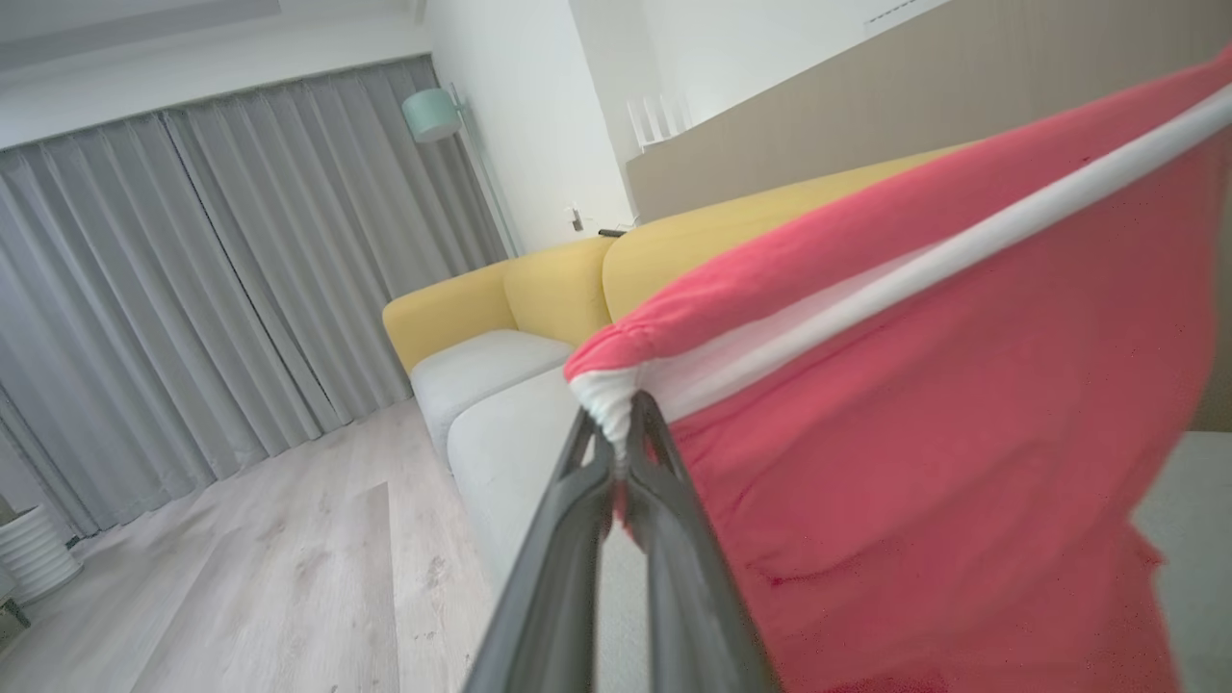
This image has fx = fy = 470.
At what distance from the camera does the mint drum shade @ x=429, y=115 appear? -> about 2.5 metres
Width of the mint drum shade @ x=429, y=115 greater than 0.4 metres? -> no
